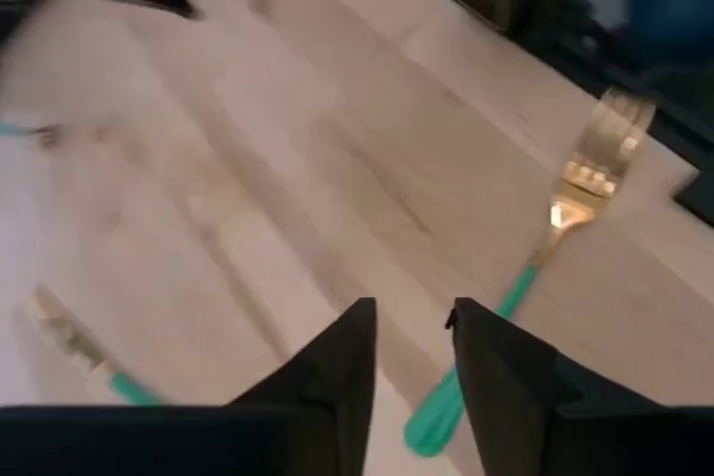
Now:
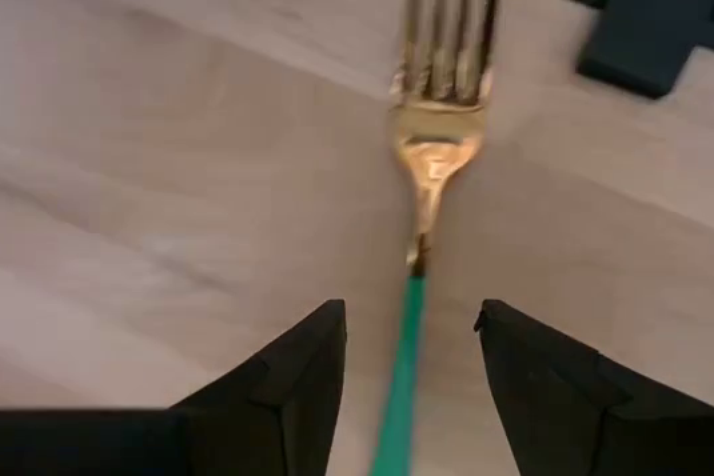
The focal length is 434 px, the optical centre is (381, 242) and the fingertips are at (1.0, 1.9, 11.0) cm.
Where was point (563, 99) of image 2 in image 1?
[659, 210]
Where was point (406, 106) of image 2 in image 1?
[565, 179]
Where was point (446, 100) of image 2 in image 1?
[589, 185]
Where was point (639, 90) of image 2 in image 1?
[706, 220]
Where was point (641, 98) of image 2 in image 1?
[706, 225]
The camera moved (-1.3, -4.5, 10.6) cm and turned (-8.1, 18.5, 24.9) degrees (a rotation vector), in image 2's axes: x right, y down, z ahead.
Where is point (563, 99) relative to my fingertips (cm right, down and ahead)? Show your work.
In image 1: (659, 210)
Lens distortion: small
Without the rotation = (659, 210) rotated by (8.1, -18.5, -24.9) degrees = (454, 80)
Disparity in x = 454 − 563 = -109 px
Pixels from centre = 454 − 381 = 73 px
Depth = (focal length × move right − pixels from centre × move ahead) / disparity = (434 × (-1.3) − 73 × 10.6) / (-109) = (-564.2 − 773.8) / (-109) = -1338 / (-109) = 12.3 cm
Right of the camera = (x − centre x) × depth / focal length = (563 − 381) × 12.3 / 434 = 5.2 cm
Down from the camera = (y − centre y) × depth / focal length = (99 − 242) × 12.3 / 434 = -4.1 cm
From the fingertips = (right, down, depth) − fingertips = (5.2, -4.1, 12.3) − (1.0, 1.9, 11.0) = (4.2, -6.0, 1.3) cm
Between the fingers? no
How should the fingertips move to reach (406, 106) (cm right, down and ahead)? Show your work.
In image 1: (565, 179)
Lens distortion: small
Without the rotation = (565, 179) rotated by (8.1, -18.5, -24.9) degrees = (369, 81)
Disparity in x = 369 − 406 = -37 px
Pixels from centre = 369 − 381 = -12 px
Depth = (focal length × move right − pixels from centre × move ahead) / disparity = (434 × (-1.3) − (-12) × 10.6) / (-37) = (-564.2 − (-127.2)) / (-37) = -437 / (-37) = 11.8 cm
Right of the camera = (x − centre x) × depth / focal length = (406 − 381) × 11.8 / 434 = 0.7 cm
Down from the camera = (y − centre y) × depth / focal length = (106 − 242) × 11.8 / 434 = -3.7 cm
From the fingertips = (right, down, depth) − fingertips = (0.7, -3.7, 11.8) − (1.0, 1.9, 11.0) = (-0.3, -5.6, 0.8) cm
Between the fingers? no
